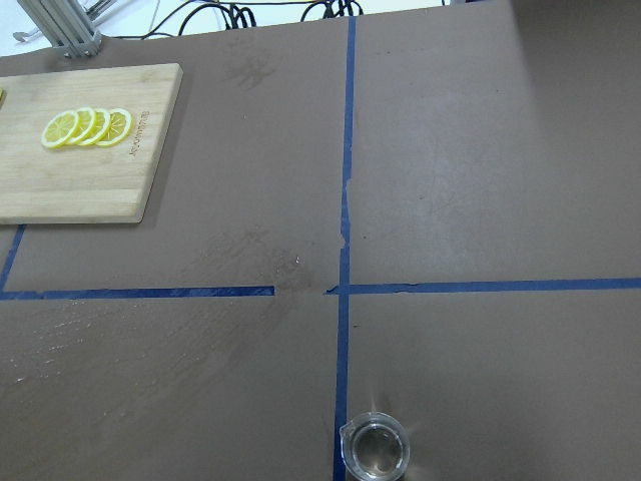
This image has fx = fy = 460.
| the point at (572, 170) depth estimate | 18.8 inches. |
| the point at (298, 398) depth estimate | 16.4 inches. |
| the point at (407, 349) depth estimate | 16.6 inches. |
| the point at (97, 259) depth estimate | 20.4 inches. |
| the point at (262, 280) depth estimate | 18.7 inches. |
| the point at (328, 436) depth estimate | 15.7 inches. |
